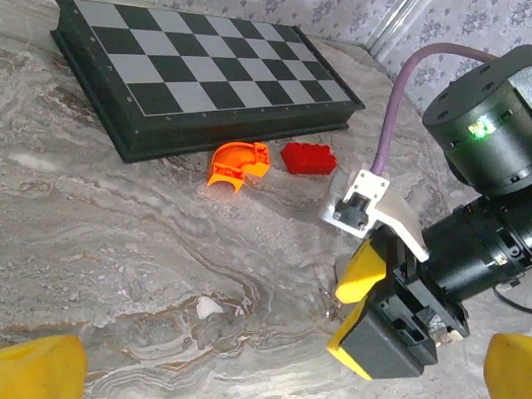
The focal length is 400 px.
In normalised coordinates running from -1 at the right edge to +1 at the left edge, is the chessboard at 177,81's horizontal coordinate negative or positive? positive
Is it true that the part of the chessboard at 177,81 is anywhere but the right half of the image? yes
